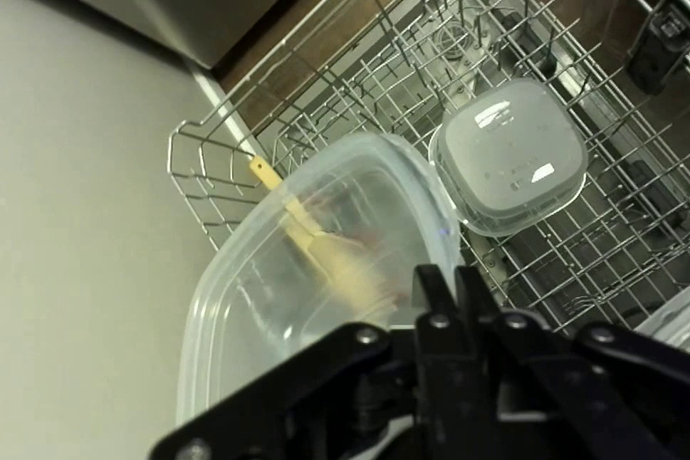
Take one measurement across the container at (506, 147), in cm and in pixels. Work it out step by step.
Actual size ~ 15.5 cm
Edges: (478, 97), (543, 218)
Size in pixels = sqrt((543 - 478)**2 + (218 - 97)**2) = 137 px
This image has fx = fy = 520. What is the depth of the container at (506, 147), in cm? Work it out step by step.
Distance = focal length * actual size / size in pixels = 520 * 15.5 / 137 = 58.8 cm
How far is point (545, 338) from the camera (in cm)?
12.2
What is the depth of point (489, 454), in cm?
7.6
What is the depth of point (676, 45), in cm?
50.4
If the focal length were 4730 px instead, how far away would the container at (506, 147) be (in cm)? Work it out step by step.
Distance = focal length * actual size / size in pixels = 4730 * 15.5 / 137 = 535.1 cm
